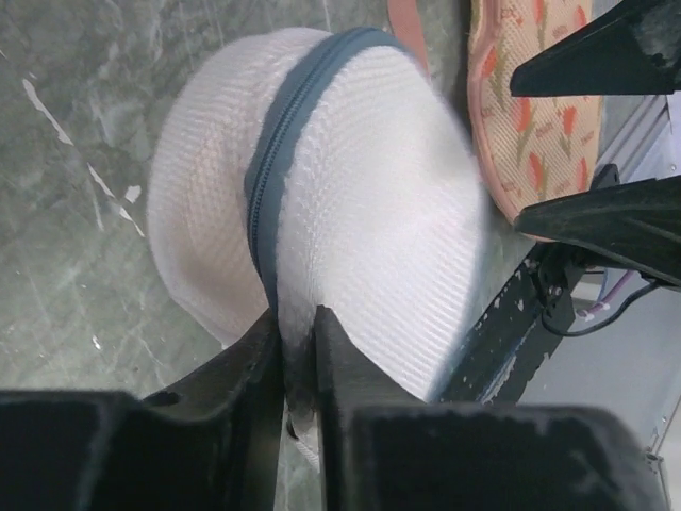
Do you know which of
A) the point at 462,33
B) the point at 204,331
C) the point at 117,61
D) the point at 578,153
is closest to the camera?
the point at 117,61

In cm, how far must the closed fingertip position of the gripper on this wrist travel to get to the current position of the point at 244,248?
2.8

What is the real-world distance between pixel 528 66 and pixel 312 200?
0.419ft

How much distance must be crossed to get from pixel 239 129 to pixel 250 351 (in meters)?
0.071

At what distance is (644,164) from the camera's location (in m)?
0.615

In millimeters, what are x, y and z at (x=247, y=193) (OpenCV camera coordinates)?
(-27, -18, 131)

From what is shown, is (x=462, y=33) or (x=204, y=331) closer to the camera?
(x=204, y=331)

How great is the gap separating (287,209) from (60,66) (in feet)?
0.468

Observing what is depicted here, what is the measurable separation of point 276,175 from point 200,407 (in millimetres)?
77

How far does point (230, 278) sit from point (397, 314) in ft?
0.240

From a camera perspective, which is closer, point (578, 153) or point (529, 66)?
point (529, 66)

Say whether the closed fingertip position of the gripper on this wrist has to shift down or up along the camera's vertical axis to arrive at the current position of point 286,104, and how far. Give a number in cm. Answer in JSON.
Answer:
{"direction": "up", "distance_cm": 6.2}

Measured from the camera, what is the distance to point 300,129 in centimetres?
13.5

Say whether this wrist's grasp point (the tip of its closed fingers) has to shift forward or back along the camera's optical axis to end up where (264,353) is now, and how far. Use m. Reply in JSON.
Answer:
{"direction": "back", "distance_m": 0.052}

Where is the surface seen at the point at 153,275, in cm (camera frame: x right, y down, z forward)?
(-9.5, 1.0, 23.0)

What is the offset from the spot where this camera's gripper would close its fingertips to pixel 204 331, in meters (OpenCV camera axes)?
(-0.062, 0.024, 0.102)

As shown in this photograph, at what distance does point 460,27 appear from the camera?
0.358 meters

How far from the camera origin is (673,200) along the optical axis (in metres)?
0.149

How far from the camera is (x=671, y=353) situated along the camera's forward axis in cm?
78.4

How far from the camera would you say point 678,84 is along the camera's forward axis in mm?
202

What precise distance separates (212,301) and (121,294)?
0.097 m

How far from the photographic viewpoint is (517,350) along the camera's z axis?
0.452 metres

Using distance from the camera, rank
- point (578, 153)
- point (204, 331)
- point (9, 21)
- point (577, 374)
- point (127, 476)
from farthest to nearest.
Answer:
point (577, 374)
point (578, 153)
point (204, 331)
point (9, 21)
point (127, 476)

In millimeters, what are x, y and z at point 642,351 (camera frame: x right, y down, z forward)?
(443, 142, 688)

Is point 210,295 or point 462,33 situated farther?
point 462,33

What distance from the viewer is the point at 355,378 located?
85 mm

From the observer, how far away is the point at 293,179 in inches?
5.20
